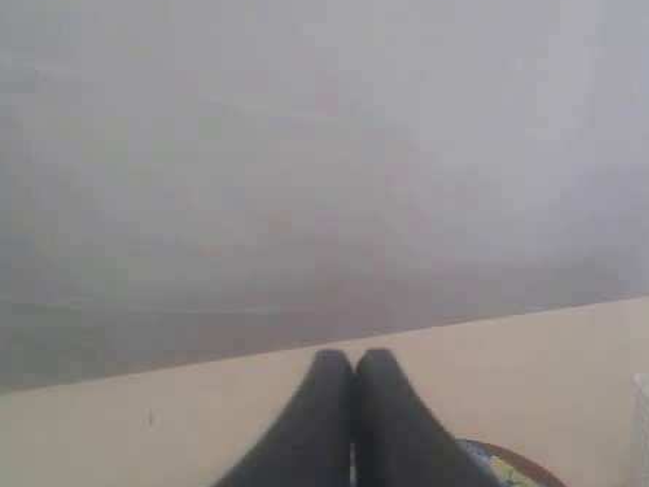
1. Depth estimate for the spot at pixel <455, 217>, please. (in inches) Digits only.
34.8
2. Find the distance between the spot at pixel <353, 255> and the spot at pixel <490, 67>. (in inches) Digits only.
10.7
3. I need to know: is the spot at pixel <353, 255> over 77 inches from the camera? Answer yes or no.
no
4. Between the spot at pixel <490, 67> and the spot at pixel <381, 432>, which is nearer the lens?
spot at pixel <381, 432>
